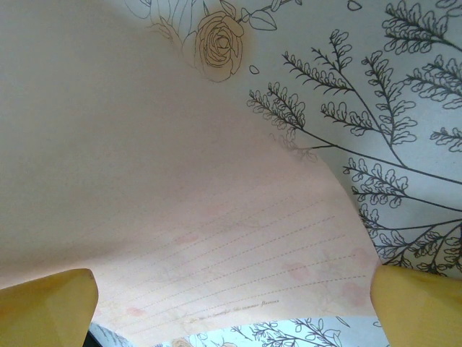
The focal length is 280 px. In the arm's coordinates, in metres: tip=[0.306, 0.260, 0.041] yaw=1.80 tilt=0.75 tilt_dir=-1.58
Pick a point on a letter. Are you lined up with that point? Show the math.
Letter: at (238, 238)
Spot straight below the gripper: (284, 245)
Error right in the picture ≈ -0.024 m
Error up in the picture ≈ -0.005 m (as if seen from straight overhead; perspective puts the point's pixel above the landing spot)
Picture right, in the arm's axes = (cos(yaw), sin(yaw)) = (cos(1.80), sin(1.80)) = (-0.227, 0.974)
Picture up, in the arm's axes = (-sin(yaw), cos(yaw)) = (-0.974, -0.227)
Move = error right · picture right + error up · picture up = -0.024 · (-0.227, 0.974) + (-0.005) · (-0.974, -0.227) = (0.010, -0.022) m
Goal = tip + move = (0.306, 0.260) + (0.010, -0.022) = (0.316, 0.238) m
Distance to move = √(0.010² + (-0.022)²) = 0.024 m
Lined up (within 0.02 m)? 0.024 ≥ 0.02, so no
